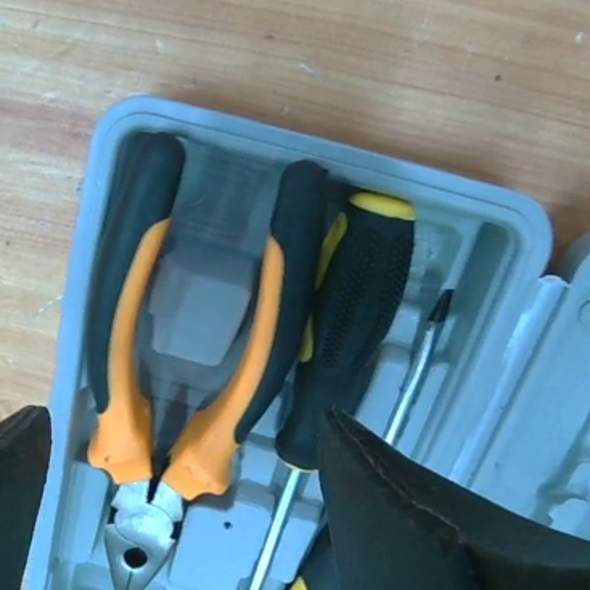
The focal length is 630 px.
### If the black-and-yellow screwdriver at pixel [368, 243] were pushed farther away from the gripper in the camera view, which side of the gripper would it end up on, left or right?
right

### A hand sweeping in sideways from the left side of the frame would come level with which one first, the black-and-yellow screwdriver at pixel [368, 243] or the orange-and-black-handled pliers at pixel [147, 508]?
the orange-and-black-handled pliers

